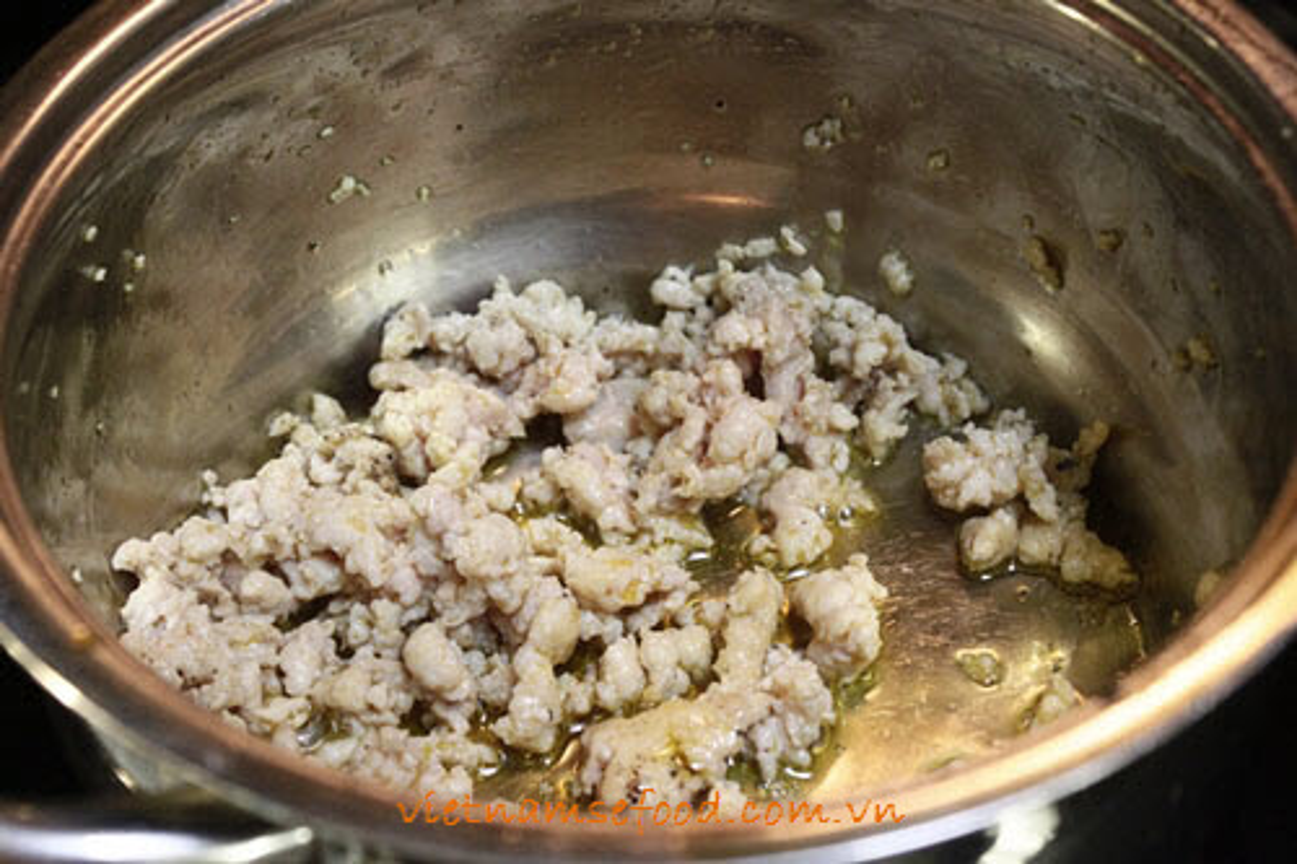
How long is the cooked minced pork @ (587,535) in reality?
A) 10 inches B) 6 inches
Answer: B)
